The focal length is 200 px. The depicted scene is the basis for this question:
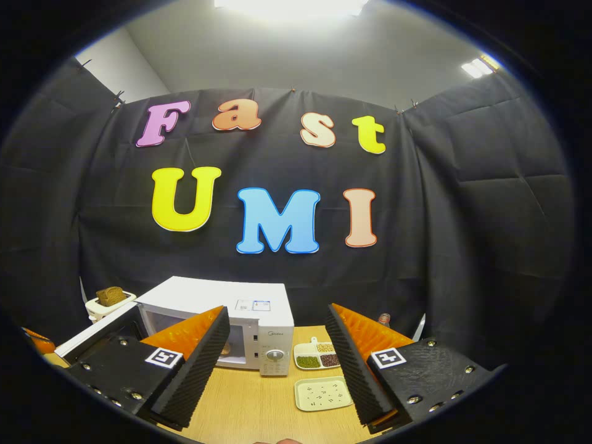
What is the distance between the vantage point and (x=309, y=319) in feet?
2.584

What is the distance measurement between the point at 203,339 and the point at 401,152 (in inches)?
46.26

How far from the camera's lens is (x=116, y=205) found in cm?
61.1

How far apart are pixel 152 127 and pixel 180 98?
245 millimetres

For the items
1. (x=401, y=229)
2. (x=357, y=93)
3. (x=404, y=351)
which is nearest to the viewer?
(x=404, y=351)

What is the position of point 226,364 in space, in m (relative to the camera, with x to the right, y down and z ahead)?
(-0.181, 0.451, 0.382)

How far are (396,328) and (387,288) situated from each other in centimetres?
29.3

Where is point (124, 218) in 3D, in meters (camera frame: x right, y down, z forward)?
(-0.757, -0.022, 0.628)

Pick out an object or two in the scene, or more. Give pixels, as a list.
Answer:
- small tray (323, 394)

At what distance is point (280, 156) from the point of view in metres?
0.814

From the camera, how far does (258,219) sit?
780mm

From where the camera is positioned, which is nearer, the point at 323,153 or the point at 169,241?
the point at 169,241

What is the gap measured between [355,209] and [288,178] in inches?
13.22

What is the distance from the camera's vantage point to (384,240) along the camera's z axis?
88.0cm

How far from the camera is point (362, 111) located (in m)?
0.927

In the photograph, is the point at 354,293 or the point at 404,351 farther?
the point at 354,293

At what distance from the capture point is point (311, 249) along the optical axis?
81.5 centimetres

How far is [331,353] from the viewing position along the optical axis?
504 millimetres
